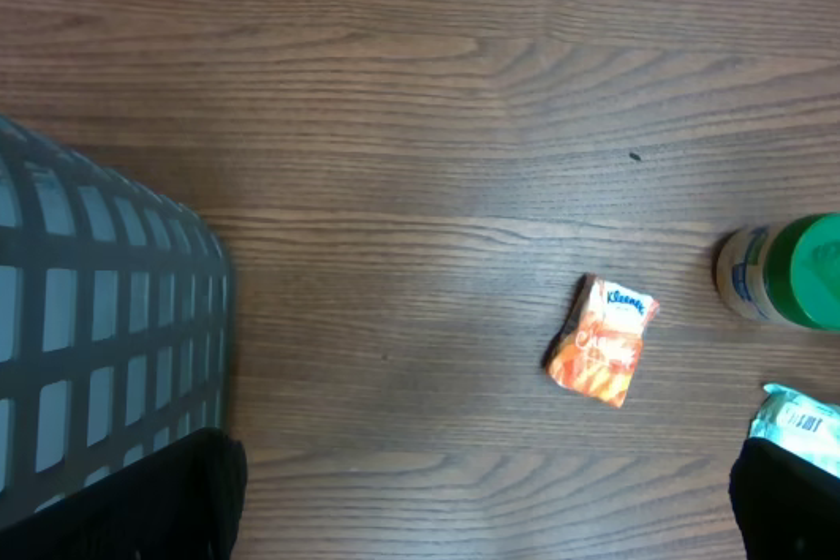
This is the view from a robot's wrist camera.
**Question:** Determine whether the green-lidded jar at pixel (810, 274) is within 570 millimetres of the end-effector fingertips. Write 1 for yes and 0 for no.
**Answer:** 1

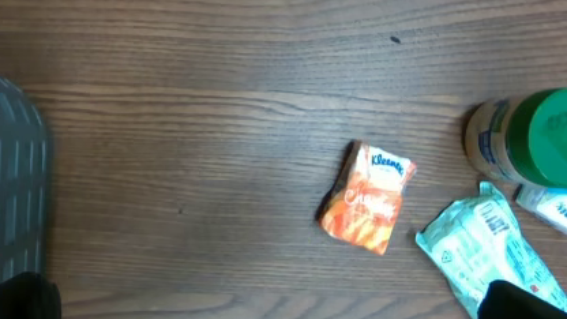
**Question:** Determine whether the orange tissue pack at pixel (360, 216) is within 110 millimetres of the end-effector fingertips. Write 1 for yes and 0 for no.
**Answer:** 0

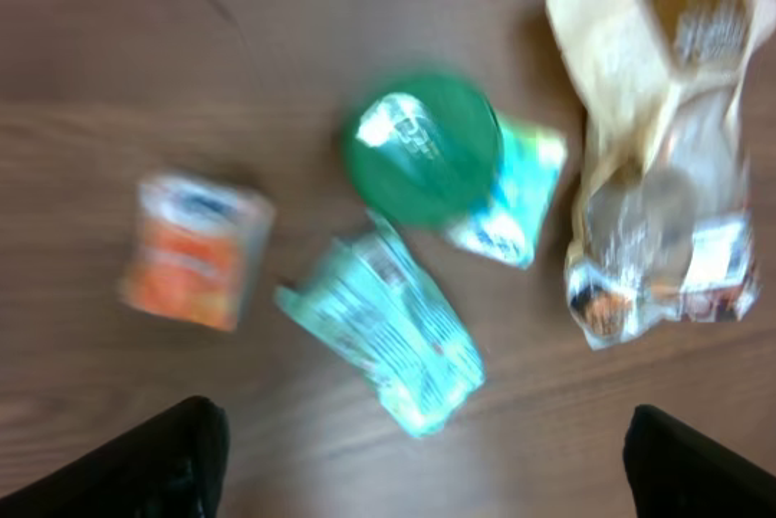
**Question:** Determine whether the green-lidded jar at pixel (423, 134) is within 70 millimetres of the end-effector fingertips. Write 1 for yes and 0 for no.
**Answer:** 0

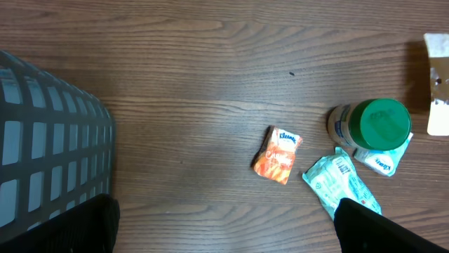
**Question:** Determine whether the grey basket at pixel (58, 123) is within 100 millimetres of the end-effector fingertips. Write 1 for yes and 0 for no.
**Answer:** 0

